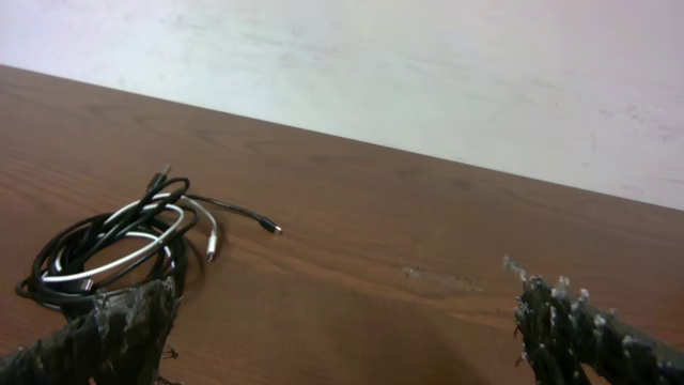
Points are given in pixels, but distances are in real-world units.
The estimated distance from the spot at (335, 102) to the spot at (521, 92) is 29 cm.
The distance from the camera to the spot at (139, 205) comes out to 33 cm.
Seen from the camera, the spot at (335, 102) lies at a depth of 59 cm.
As far as I can tell, the spot at (620, 307) is 35 cm from the camera.
